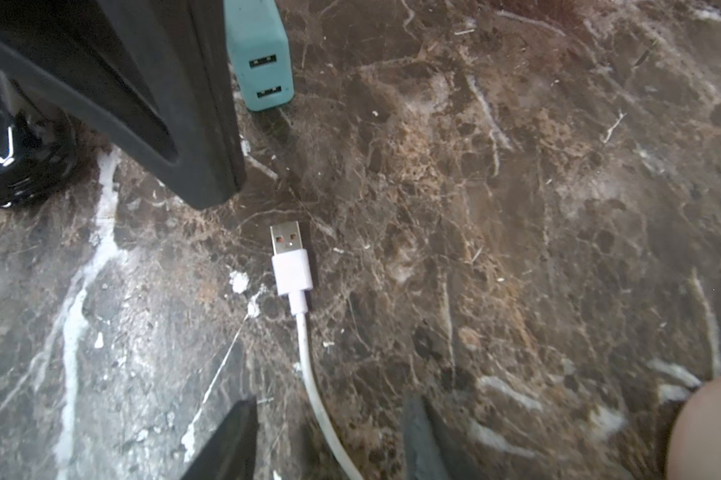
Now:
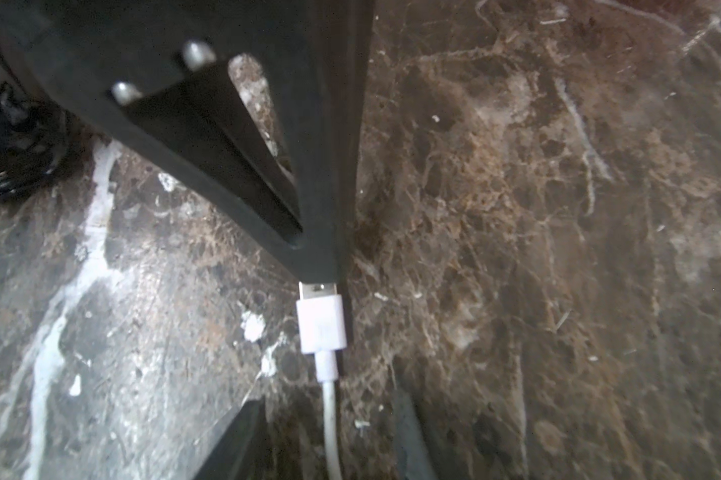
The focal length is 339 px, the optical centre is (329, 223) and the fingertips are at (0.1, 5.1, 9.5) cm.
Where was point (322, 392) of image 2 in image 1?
[296, 323]
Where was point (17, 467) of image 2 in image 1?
[56, 405]
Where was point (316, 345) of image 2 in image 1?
[288, 287]
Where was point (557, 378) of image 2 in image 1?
[474, 296]
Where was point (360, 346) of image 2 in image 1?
[324, 288]
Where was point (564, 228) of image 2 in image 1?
[477, 187]
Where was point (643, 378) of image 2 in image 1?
[537, 289]
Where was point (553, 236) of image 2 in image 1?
[468, 194]
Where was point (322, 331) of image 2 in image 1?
[293, 275]
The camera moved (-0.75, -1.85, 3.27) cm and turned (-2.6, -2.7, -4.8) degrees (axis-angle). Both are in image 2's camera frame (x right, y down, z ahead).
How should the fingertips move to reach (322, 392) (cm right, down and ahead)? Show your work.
In image 1: (296, 323)
Lens distortion: small
Corrected for the turn = (296, 323) rotated by (2.6, 2.7, 4.8) degrees = (305, 304)
Disparity in y = 304 - 392 = -88 px
Pixels from centre = 304 - 223 = 81 px
Depth = (focal length * move down - pixels from centre * move ahead) / disparity = (339 * (-1.85) - 81 * 3.27) / (-88) = (-627.15 - 264.87) / (-88) = -892.02 / (-88) = 10.1 cm
Right of the camera ≈ -0.2 cm
Down from the camera ≈ 4.7 cm
Offset = (right, down, depth) - fingertips = (-0.2, 4.7, 10.1) - (0.1, 5.1, 9.5) = (-0.3, -0.4, 0.6) cm
Is that point where the fingertips would close? maybe
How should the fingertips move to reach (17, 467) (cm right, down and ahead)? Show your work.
In image 1: (56, 405)
Lens distortion: small
Corrected for the turn = (56, 405) rotated by (2.6, 2.7, 4.8) degrees = (74, 358)
Disparity in y = 358 - 467 = -109 px
Pixels from centre = 358 - 223 = 135 px
Depth = (focal length * move down - pixels from centre * move ahead) / disparity = (339 * (-1.85) - 135 * 3.27) / (-109) = (-627.15 - 441.45) / (-109) = -1068.6 / (-109) = 9.8 cm
Right of the camera ≈ -9.1 cm
Down from the camera ≈ 6.6 cm
Offset = (right, down, depth) - fingertips = (-9.1, 6.6, 9.8) - (0.1, 5.1, 9.5) = (-9.2, 1.5, 0.3) cm
Is that point where the fingertips would close? no
